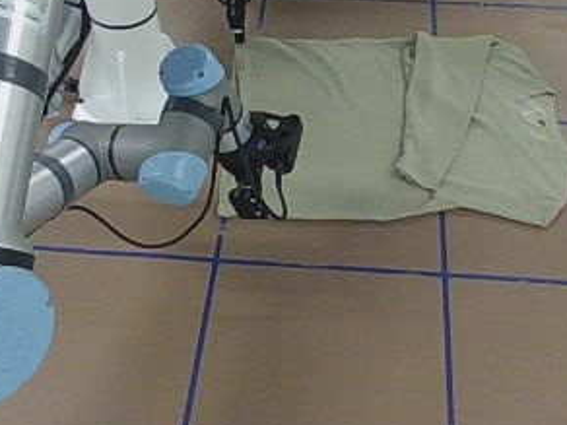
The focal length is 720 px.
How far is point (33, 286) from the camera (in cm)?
58.8
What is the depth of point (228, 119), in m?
0.951
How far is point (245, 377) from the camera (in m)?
1.121
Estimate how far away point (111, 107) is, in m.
1.450
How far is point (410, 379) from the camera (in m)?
1.123
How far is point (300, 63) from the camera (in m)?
1.558
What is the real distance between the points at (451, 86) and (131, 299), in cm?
80.4
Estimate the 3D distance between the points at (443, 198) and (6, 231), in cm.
89.1
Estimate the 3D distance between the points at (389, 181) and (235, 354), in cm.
46.4
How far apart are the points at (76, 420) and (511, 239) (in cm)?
79.6
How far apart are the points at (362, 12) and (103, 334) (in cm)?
99.9
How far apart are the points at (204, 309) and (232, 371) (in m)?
0.128
